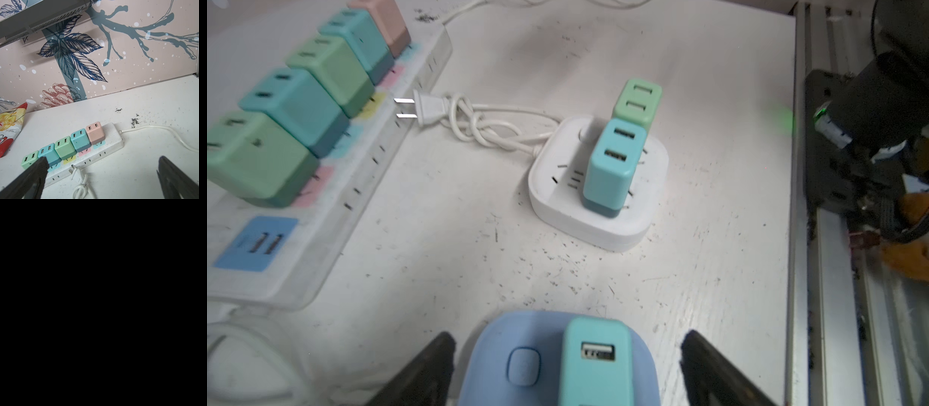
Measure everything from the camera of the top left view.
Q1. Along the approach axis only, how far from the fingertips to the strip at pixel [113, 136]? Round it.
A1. Roughly 7 inches.

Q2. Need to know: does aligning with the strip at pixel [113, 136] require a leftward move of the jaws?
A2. No.

